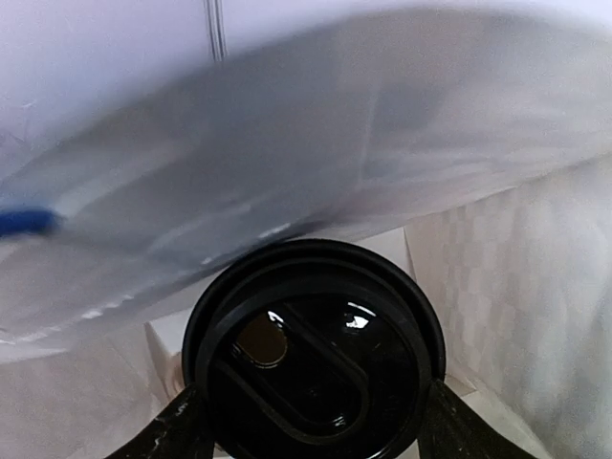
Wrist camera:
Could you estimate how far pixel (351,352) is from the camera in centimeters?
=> roughly 8.6 centimetres
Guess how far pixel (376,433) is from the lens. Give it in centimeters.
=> roughly 8.1 centimetres
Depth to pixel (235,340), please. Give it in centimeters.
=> roughly 8.4 centimetres
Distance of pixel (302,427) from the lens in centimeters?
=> roughly 8.3 centimetres
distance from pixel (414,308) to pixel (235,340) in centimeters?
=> roughly 5.4 centimetres
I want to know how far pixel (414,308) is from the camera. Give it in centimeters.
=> roughly 9.5 centimetres
